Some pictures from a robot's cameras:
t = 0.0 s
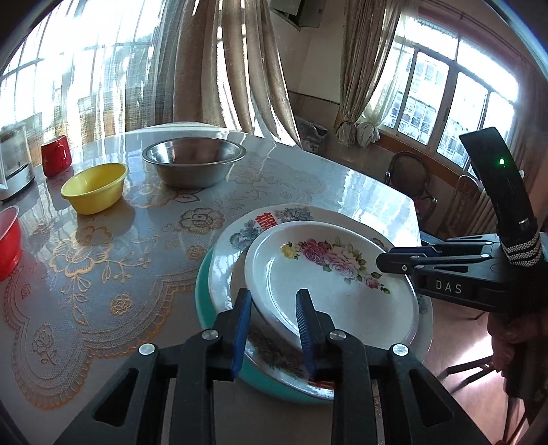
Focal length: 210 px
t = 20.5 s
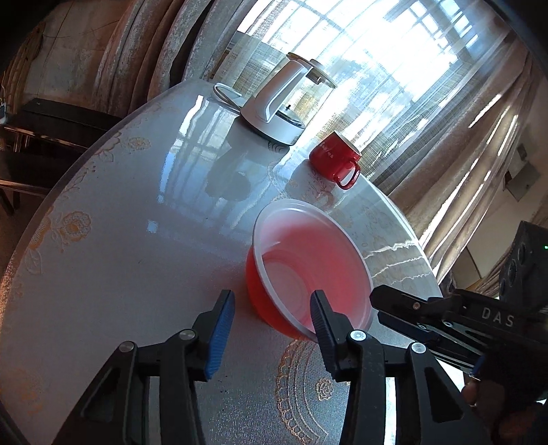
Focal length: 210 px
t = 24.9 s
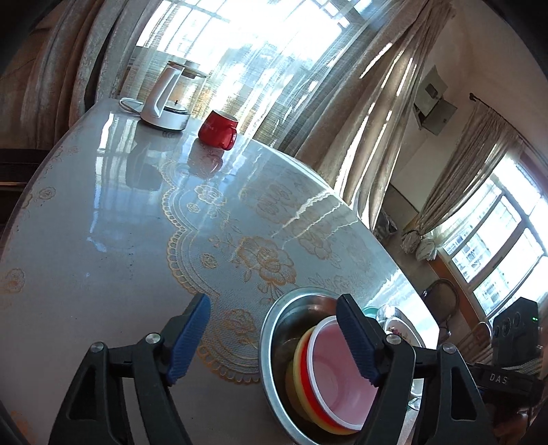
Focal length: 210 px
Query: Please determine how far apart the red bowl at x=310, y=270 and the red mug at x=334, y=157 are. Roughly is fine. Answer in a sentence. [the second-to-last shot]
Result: The red mug at x=334, y=157 lies at a distance from the red bowl at x=310, y=270 of about 27 cm.
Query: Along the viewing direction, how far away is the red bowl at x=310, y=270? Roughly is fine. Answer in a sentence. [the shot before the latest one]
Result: The camera sees the red bowl at x=310, y=270 at a depth of 20 cm.
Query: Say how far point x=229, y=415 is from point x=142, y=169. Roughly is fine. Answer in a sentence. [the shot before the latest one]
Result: The actual distance between point x=229, y=415 and point x=142, y=169 is close to 21 cm.
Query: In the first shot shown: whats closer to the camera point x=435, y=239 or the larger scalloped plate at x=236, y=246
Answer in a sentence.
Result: Comparing how far point x=435, y=239 and the larger scalloped plate at x=236, y=246 are from the camera, the nearer is the larger scalloped plate at x=236, y=246.
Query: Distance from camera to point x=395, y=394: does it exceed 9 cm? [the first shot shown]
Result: Nope
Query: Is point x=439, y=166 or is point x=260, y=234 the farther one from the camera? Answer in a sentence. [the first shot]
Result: Measured from the camera, the farther of point x=439, y=166 and point x=260, y=234 is point x=439, y=166.
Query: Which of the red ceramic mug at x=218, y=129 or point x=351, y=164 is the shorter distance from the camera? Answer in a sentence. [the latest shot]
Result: The nearer to the camera, of the red ceramic mug at x=218, y=129 and point x=351, y=164, is the red ceramic mug at x=218, y=129.
